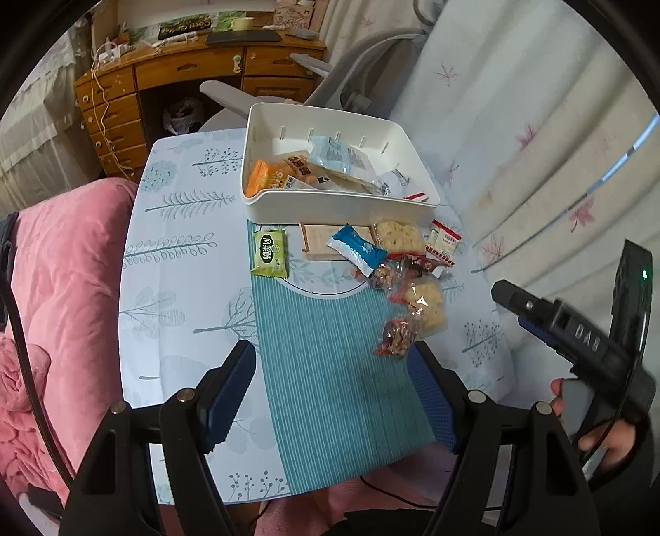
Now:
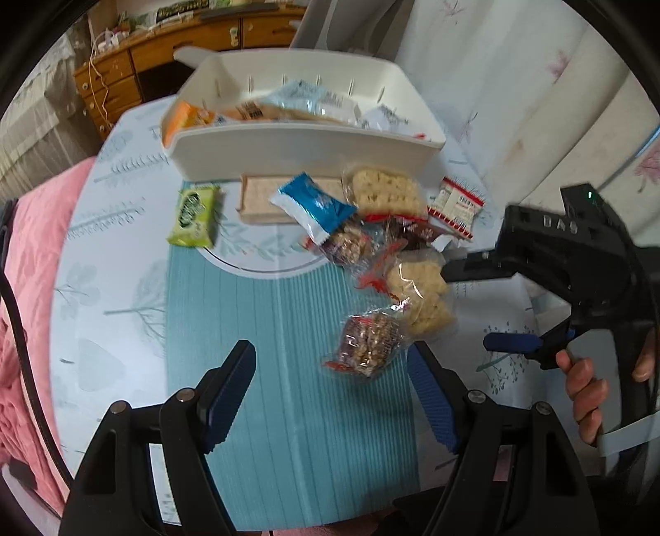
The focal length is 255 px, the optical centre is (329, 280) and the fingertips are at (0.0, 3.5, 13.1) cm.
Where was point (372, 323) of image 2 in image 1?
[403, 323]
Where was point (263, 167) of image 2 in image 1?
[318, 217]
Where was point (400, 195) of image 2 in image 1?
[409, 239]
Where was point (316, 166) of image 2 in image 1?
[355, 219]
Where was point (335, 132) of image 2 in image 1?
[371, 198]
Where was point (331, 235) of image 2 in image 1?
[374, 270]
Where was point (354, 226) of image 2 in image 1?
[385, 263]
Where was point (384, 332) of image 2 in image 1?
[410, 327]
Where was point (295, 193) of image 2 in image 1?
[346, 240]
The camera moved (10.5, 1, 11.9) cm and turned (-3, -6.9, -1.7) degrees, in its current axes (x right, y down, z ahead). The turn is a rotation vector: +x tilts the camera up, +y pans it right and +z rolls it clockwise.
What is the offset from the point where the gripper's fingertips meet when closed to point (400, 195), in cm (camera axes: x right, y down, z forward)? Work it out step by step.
In image 1: (409, 239)
Lens distortion: small
Without the rotation = (409, 239) rotated by (3, 6.9, 1.7) degrees = (447, 226)
Shift in x = 447 - 400 = 47 px
Pixels from centre = 447 - 329 = 118 px
Depth = (focal length * move right - pixels from centre * move ahead) / shift = (255 * 10.5 - 118 * 11.9) / 47 = (2677.5 - 1404.2) / 47 = 1273.3 / 47 = 27.1 cm
Right of the camera ≈ 8.2 cm
Down from the camera ≈ -9.7 cm
Offset = (right, down, depth) - fingertips = (8.2, -9.7, 27.1) - (0.0, 3.5, 13.1) = (8.2, -13.2, 14.0) cm
Between the fingers? no
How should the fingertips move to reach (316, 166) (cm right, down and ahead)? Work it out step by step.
In image 1: (355, 219)
Lens distortion: small
Without the rotation = (355, 219) rotated by (3, 6.9, 1.7) degrees = (389, 205)
Shift in x = 389 - 316 = 73 px
Pixels from centre = 389 - 329 = 60 px
Depth = (focal length * move right - pixels from centre * move ahead) / shift = (255 * 10.5 - 60 * 11.9) / 73 = (2677.5 - 714) / 73 = 1963.5 / 73 = 26.9 cm
Right of the camera ≈ -1.4 cm
Down from the camera ≈ -13.0 cm
Offset = (right, down, depth) - fingertips = (-1.4, -13.0, 26.9) - (0.0, 3.5, 13.1) = (-1.4, -16.5, 13.8) cm
Between the fingers? no
